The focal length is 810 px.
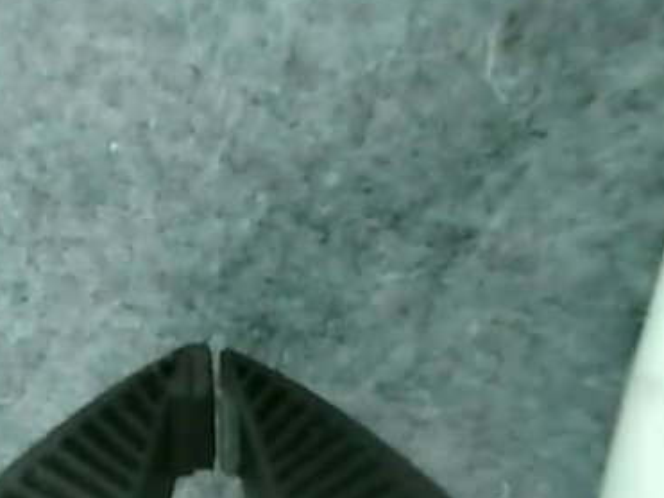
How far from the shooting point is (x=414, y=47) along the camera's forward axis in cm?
11.5

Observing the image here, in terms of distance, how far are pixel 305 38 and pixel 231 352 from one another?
4.8 cm

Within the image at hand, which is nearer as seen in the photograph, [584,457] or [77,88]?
[77,88]

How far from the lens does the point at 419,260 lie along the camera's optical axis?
4.90 inches

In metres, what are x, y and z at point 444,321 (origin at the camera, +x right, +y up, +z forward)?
(0.017, -0.011, 0.128)

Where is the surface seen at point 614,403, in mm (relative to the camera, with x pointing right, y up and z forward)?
(45, -25, 135)

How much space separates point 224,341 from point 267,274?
0.042ft

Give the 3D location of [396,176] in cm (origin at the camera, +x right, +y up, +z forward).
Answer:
(0.9, 1.1, 12.0)

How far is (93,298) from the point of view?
12.0cm

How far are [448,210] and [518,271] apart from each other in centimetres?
1.5

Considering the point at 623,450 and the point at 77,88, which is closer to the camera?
the point at 77,88

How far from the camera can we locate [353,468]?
3.91 inches

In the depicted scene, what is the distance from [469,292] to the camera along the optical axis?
0.417ft

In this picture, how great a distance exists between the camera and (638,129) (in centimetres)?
12.2

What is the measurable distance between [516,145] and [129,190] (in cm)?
5.7

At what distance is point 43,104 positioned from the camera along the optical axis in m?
0.11

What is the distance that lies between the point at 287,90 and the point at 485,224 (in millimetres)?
36

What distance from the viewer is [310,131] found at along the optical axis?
0.12m

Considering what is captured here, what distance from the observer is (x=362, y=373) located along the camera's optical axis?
0.13 metres

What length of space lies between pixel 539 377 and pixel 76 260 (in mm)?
75

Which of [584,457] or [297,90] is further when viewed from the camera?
[584,457]
